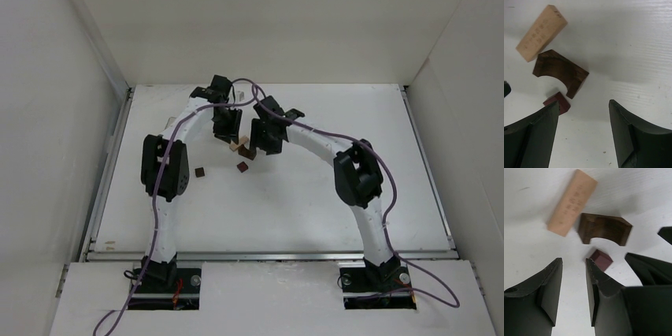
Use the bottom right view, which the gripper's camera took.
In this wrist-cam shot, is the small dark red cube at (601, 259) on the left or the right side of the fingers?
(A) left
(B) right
B
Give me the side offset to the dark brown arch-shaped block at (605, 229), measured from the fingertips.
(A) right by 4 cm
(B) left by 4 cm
A
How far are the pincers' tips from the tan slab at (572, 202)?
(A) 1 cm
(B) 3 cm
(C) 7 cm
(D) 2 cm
C
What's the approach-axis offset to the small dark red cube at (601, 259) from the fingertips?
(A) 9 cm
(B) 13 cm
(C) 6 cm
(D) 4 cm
D
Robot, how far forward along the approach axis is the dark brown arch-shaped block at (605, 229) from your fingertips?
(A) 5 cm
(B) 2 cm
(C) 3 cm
A
